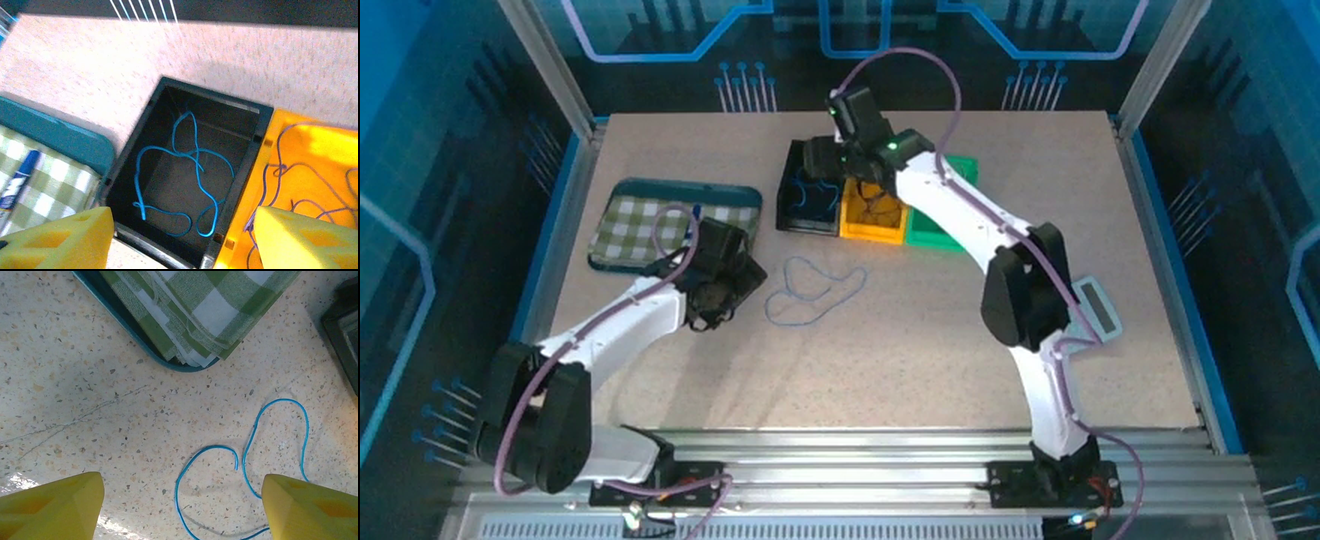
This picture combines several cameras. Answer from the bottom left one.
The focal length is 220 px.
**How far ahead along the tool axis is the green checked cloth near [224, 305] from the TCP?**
9.6 centimeters.

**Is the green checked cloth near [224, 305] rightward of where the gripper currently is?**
Yes.

